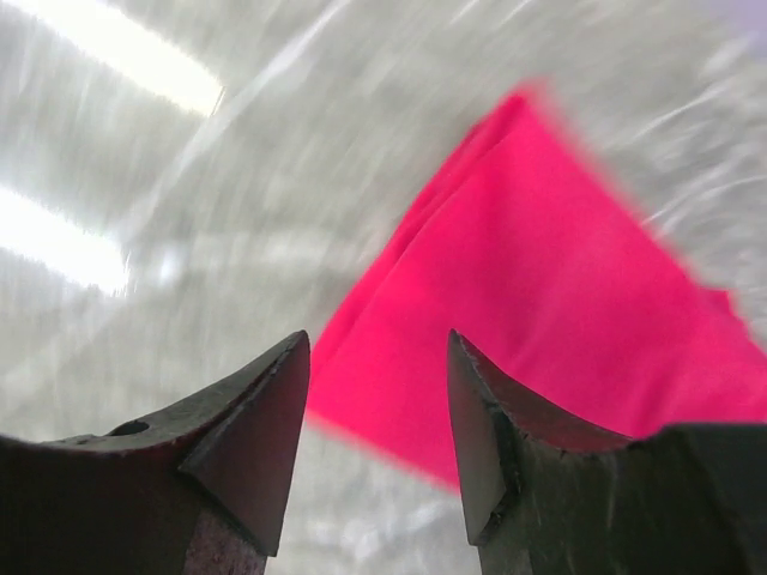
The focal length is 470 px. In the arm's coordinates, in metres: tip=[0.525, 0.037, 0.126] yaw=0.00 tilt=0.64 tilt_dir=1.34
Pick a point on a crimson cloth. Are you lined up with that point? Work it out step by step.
Crimson cloth: at (515, 252)
Spot straight below the gripper: (351, 267)
Error right in the picture ≈ 0.081 m
Error up in the picture ≈ 0.011 m
Picture right, in the arm's axes = (cos(yaw), sin(yaw)) = (cos(0.00), sin(0.00)) = (1.000, 0.000)
Picture up, in the arm's axes = (-sin(yaw), cos(yaw)) = (0.000, 1.000)
Move = error right · picture right + error up · picture up = 0.081 · (1.000, 0.000) + 0.011 · (0.000, 1.000) = (0.081, 0.011) m
Goal = tip + move = (0.525, 0.037) + (0.081, 0.011) = (0.606, 0.048) m
Distance to move = √(0.081² + 0.011²) = 0.082 m
Lined up (within 0.02 m)? 0.082 ≥ 0.02, so no
